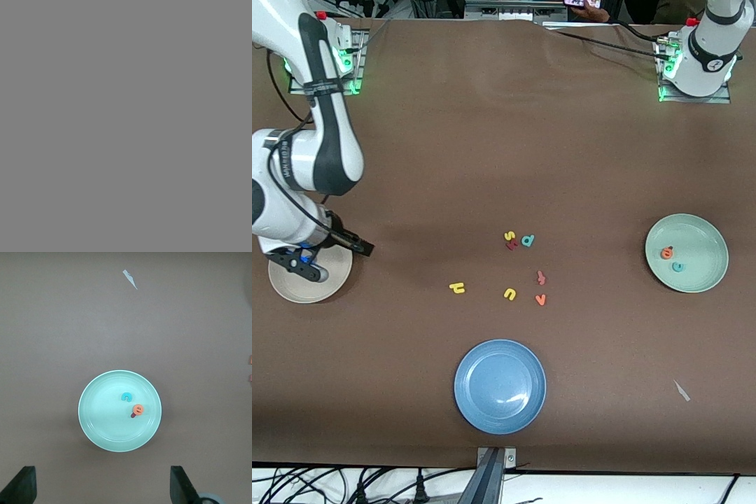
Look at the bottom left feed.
<question>What's the straight-line gap from fingertip to the green plate @ [99, 429]? Report lengths in millimetres. Answer in JSON.</question>
<answer>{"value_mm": 397}</answer>
